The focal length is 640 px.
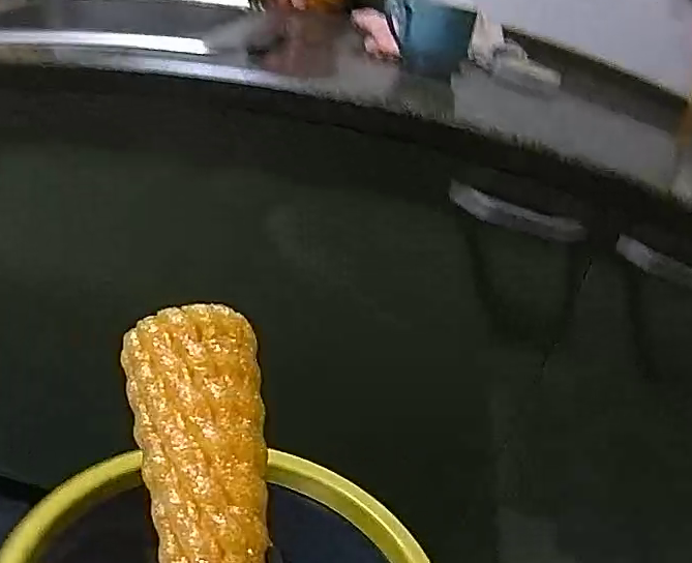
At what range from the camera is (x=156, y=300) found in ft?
2.330

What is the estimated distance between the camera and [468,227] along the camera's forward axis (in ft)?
2.073

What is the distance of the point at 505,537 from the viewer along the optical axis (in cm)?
87.9

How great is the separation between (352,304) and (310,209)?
0.118 metres

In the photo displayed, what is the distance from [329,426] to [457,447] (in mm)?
168

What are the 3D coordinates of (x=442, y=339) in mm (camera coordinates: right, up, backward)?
(108, -62, -705)

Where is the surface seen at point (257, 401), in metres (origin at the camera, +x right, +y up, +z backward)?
(-0.020, -0.026, -0.139)

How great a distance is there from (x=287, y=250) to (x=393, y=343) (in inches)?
6.27

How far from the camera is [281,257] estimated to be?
2.193 ft

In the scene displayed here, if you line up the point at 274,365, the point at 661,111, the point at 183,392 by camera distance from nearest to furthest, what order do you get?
the point at 183,392 → the point at 274,365 → the point at 661,111

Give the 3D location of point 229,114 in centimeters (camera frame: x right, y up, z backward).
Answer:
(-10.4, 16.2, -59.1)

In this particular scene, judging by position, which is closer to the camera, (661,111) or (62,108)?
(62,108)

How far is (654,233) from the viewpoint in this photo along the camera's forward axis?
24.12 inches

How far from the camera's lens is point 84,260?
68.8 centimetres

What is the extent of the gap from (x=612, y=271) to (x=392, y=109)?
281mm

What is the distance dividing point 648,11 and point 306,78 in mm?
788

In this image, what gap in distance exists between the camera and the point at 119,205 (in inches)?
25.53

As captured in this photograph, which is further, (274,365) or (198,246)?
(274,365)

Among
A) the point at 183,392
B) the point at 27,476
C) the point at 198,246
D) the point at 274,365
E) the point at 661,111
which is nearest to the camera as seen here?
the point at 183,392

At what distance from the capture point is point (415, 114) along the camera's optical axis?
0.579 metres

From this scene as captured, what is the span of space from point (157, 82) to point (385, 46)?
291 mm

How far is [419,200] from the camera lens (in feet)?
2.042

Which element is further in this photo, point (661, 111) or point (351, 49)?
point (661, 111)
